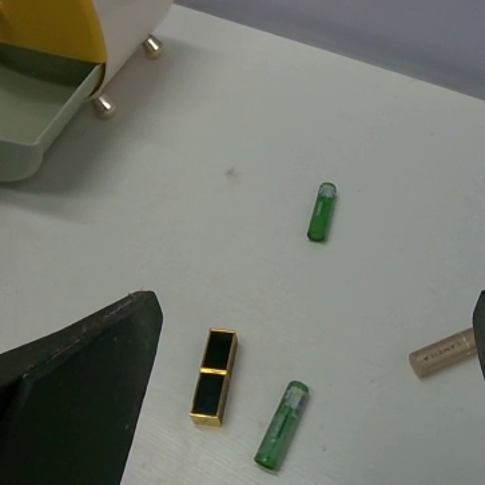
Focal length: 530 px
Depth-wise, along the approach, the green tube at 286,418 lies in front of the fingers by 7.4 cm.
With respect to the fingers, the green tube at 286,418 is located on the left.
